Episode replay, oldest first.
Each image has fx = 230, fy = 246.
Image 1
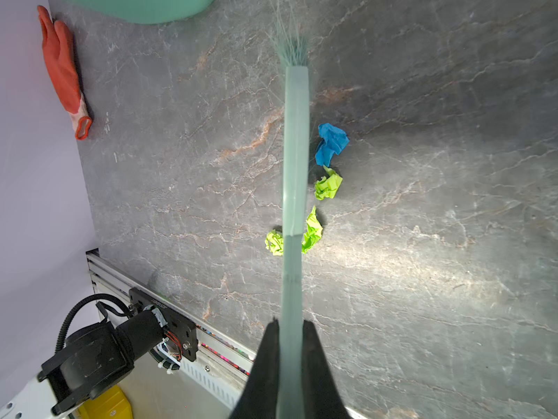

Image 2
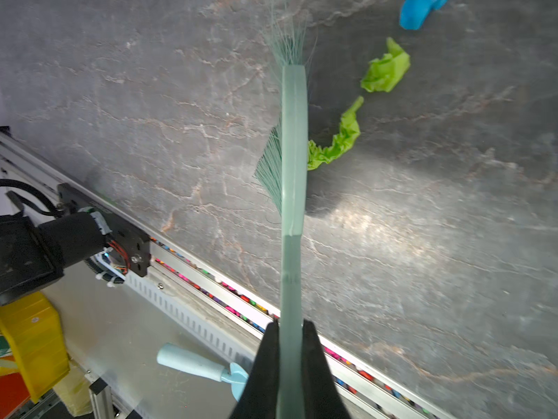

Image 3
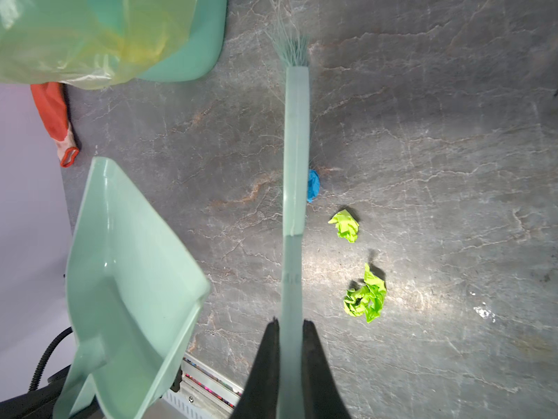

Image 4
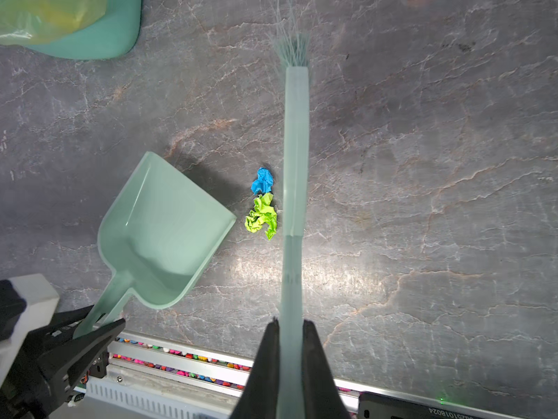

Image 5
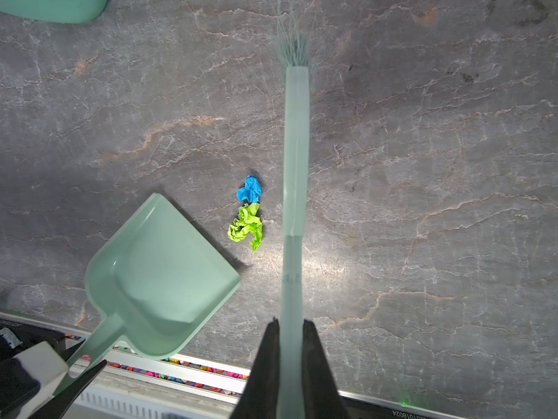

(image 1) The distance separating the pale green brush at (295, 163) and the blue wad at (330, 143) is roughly 11.9 cm.
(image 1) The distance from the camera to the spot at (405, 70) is 16.1 cm.
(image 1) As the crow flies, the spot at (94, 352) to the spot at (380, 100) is 46.2 cm.
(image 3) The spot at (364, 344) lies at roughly 23.5 cm from the camera.
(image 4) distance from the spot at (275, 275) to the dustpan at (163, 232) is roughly 15.0 cm
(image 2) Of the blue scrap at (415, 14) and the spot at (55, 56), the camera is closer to the blue scrap at (415, 14).
